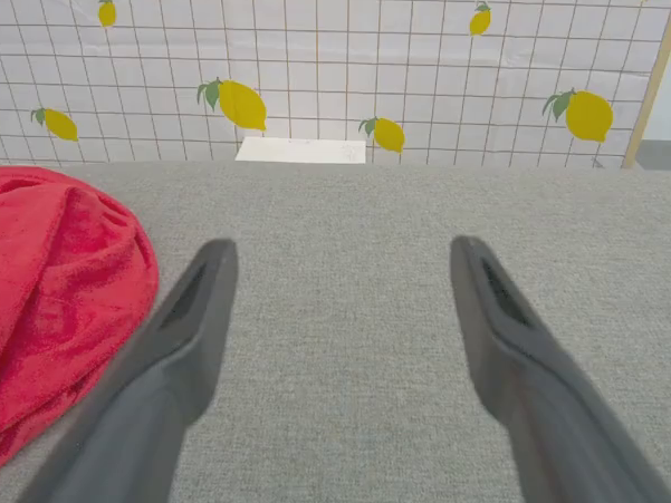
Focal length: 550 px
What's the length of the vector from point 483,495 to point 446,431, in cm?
3.1 cm.
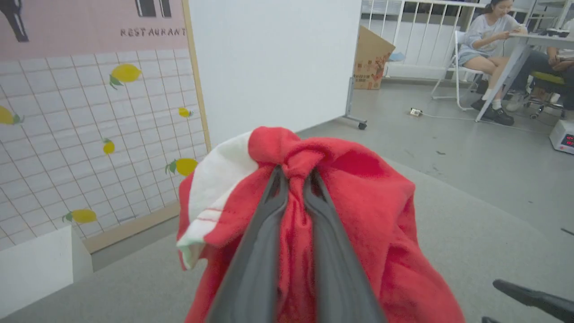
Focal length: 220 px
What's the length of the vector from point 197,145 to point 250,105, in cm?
38.6 cm.
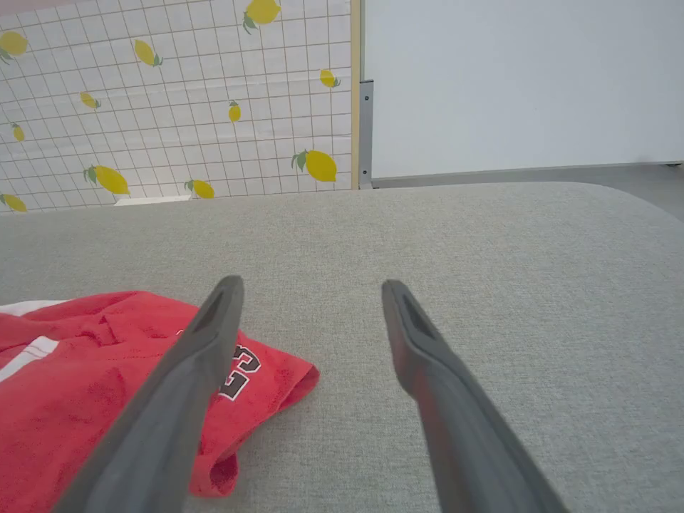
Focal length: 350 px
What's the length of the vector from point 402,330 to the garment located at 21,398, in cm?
18.3 cm.
